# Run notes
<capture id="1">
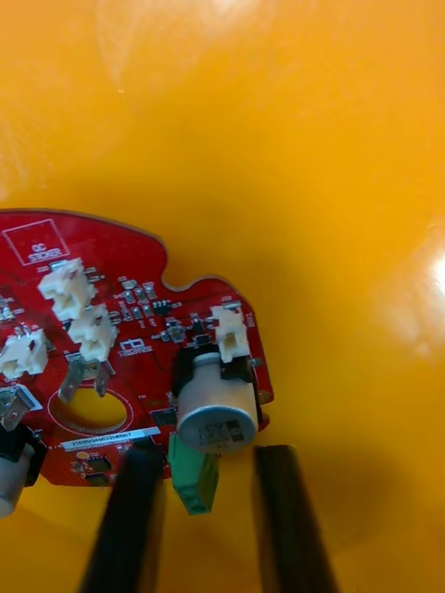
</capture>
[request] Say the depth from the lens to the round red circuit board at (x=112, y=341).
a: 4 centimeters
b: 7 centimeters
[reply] b
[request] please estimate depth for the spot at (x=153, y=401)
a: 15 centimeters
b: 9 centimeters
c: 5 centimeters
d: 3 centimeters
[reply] b
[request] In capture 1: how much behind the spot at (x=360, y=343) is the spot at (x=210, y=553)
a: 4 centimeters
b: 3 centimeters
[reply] a
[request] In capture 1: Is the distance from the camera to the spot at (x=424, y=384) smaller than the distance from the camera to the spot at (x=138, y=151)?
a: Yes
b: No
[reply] b
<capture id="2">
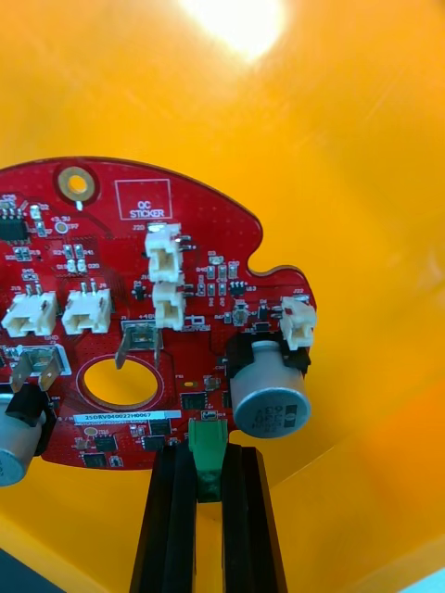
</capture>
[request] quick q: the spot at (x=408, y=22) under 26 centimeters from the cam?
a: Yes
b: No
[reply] a
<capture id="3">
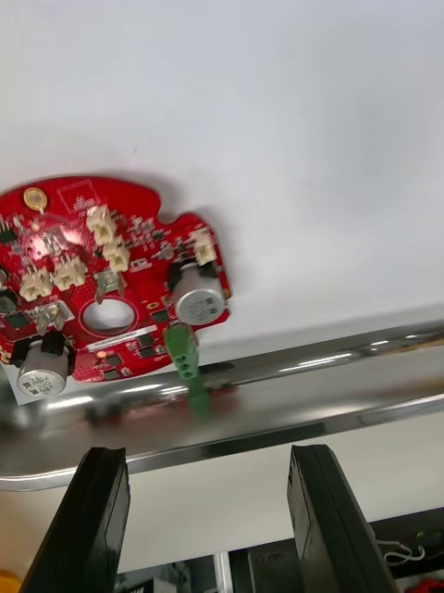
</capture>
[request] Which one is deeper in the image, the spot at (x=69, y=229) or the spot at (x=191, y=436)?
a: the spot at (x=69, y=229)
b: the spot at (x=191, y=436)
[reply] b
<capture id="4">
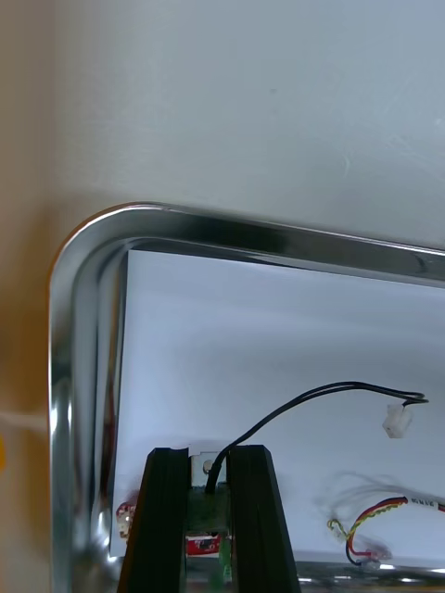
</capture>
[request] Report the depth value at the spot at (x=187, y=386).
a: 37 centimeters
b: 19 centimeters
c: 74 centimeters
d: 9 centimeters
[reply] b
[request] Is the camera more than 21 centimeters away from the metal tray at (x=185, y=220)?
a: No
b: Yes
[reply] a
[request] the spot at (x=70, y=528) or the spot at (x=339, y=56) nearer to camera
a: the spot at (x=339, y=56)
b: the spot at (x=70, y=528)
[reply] a
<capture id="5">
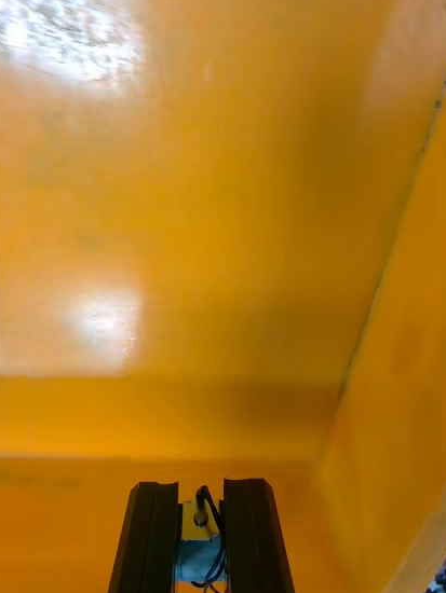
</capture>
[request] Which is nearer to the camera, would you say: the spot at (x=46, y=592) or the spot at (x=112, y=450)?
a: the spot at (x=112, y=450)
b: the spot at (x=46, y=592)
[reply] b
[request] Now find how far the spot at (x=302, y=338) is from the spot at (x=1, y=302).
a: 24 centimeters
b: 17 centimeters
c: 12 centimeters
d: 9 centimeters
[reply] c
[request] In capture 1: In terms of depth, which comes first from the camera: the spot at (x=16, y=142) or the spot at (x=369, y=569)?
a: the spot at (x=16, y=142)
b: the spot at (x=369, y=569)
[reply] a
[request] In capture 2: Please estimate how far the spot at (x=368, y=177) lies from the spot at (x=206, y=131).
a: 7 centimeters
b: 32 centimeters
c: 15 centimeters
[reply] a
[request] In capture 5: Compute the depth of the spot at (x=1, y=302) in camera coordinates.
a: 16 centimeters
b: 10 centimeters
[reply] a
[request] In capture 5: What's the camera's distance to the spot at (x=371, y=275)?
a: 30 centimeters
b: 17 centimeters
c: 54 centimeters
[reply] b
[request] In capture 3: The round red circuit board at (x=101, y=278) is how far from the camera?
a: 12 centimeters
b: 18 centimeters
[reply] a
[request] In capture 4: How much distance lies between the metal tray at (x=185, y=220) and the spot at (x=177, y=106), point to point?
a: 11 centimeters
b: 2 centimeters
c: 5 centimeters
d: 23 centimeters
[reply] c
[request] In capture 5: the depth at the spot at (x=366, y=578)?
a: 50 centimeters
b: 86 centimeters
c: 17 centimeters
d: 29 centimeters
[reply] c
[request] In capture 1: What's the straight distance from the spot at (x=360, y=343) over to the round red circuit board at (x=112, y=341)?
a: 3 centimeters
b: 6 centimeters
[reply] b
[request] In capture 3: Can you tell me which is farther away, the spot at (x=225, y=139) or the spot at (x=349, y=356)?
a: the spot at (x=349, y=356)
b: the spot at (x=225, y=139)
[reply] a
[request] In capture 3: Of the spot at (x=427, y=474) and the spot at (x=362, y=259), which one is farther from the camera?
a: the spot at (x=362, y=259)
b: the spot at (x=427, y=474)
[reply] b
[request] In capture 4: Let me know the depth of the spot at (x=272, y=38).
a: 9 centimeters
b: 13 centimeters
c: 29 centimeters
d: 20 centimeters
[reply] b
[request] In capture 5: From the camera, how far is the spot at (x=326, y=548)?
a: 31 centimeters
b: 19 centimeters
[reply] b
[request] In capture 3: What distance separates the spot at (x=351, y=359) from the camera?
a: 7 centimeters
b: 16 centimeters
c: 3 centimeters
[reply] b
